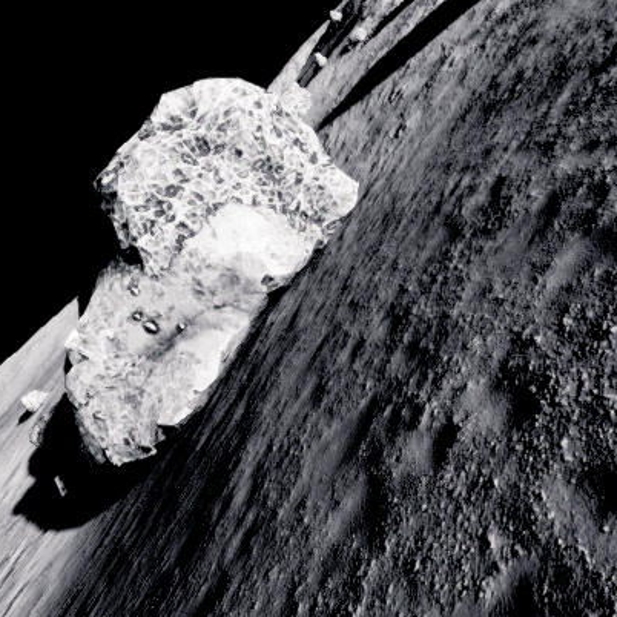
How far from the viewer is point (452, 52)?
71.8 feet

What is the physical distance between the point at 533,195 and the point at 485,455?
4.85 m

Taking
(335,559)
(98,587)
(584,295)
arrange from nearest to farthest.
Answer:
(584,295)
(335,559)
(98,587)

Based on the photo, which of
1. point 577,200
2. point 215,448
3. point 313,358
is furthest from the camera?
point 215,448

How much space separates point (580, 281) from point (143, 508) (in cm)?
1493

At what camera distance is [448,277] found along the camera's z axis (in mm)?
8453

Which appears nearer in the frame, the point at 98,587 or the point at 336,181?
the point at 98,587

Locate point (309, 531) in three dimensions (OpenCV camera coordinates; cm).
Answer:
(1, 302, 661)

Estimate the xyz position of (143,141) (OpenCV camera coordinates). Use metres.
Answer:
(-5.18, -5.23, 15.50)

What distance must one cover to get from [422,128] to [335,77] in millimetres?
26551

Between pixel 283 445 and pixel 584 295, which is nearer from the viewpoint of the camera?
pixel 584 295

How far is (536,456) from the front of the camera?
14.5 feet

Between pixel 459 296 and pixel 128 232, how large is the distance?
1159cm

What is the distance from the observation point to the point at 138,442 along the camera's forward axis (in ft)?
54.3

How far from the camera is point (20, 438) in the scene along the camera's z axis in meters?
44.1

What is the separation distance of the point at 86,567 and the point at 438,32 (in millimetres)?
29841

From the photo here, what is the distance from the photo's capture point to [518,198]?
8333mm

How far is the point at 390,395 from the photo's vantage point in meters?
7.32

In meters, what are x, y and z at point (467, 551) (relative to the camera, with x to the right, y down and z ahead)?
(1.40, 2.14, 4.30)

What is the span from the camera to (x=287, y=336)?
47.7ft

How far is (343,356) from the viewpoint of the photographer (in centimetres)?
993

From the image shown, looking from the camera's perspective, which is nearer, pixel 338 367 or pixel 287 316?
pixel 338 367

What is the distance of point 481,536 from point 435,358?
3.01 m
